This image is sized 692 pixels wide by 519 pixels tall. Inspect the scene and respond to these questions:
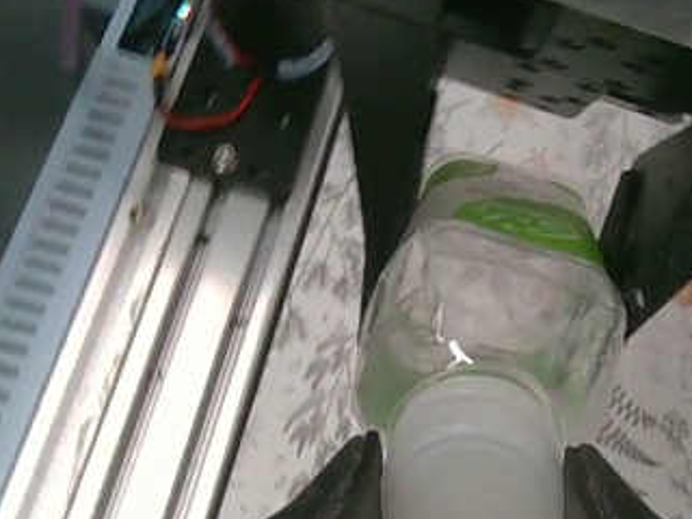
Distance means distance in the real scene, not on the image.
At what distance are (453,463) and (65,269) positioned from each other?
347 millimetres

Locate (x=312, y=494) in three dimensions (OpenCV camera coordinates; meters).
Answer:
(-0.004, 0.032, 0.115)

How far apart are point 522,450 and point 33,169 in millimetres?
388

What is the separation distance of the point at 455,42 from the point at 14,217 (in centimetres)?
31.9

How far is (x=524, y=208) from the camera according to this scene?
0.203 m

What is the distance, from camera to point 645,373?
1.445 feet

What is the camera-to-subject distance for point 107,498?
1.312 feet

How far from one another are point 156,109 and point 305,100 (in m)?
0.078

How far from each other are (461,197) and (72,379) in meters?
0.276

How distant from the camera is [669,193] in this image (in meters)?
0.187

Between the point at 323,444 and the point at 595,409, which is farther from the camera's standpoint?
the point at 323,444

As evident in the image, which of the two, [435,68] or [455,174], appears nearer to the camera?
[435,68]

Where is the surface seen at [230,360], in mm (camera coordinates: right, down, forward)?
(-56, 50, 430)

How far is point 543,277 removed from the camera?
179 mm

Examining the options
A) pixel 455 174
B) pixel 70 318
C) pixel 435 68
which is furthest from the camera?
pixel 70 318

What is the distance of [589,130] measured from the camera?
0.502 m

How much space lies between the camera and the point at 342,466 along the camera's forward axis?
128mm

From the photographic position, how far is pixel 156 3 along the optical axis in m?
0.515

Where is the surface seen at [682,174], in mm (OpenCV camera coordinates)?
(74, -19, 182)

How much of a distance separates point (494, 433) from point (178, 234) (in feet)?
1.127

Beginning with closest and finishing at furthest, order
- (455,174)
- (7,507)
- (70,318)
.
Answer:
(455,174) → (7,507) → (70,318)

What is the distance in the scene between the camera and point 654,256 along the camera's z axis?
18.7 cm

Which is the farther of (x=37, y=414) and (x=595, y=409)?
(x=37, y=414)
